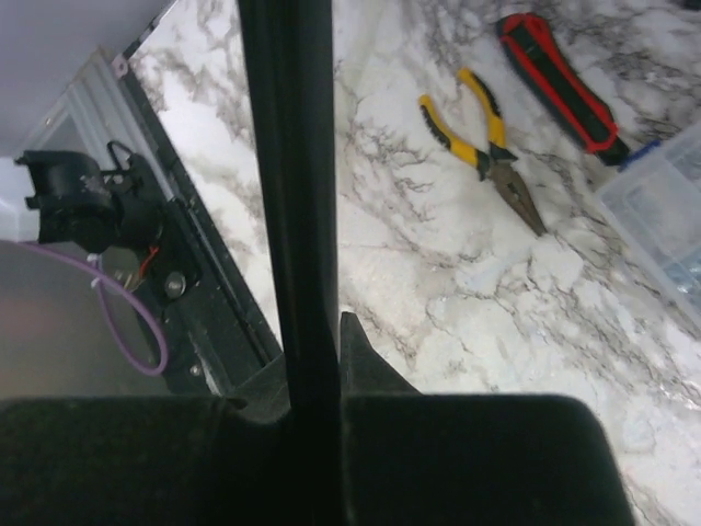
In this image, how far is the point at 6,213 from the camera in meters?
0.369

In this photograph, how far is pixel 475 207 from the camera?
1.232 feet

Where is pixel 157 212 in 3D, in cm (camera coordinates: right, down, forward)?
(-23.6, -6.4, 51.4)

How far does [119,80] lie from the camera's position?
0.595 m

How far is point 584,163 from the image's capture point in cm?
34.3

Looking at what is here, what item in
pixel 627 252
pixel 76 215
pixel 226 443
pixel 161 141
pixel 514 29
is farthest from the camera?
pixel 161 141

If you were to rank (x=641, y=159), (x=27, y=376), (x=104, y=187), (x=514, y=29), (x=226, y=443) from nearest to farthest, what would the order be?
(x=226, y=443) → (x=641, y=159) → (x=514, y=29) → (x=104, y=187) → (x=27, y=376)

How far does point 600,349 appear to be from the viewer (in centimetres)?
32.7

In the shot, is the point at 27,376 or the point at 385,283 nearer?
the point at 385,283

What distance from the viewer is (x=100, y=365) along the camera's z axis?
54.4 cm

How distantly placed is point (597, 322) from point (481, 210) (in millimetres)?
128

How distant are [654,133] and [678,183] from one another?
5.3cm

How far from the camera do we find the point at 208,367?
474 mm

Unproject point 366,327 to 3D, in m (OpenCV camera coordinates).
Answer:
(0.012, 0.058, 0.406)

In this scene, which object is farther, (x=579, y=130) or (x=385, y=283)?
(x=385, y=283)

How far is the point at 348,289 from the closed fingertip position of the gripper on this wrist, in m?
0.268

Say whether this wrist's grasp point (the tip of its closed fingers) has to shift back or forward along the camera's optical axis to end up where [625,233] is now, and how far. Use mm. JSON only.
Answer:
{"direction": "forward", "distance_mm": 147}

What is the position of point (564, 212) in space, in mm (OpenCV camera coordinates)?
(171, -43, 346)

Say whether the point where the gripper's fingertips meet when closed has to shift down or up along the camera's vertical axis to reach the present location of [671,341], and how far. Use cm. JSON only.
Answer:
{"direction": "down", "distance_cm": 3.6}

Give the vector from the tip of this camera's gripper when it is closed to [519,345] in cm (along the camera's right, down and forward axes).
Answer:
(14.2, 4.6, 20.2)

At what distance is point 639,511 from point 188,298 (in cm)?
46.1

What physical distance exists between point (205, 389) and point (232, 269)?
0.136 metres

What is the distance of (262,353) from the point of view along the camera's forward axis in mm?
453

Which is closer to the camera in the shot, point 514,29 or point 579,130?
point 579,130

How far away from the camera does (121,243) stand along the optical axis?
478 mm

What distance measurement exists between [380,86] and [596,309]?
28.2 centimetres

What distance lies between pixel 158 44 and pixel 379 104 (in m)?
0.344
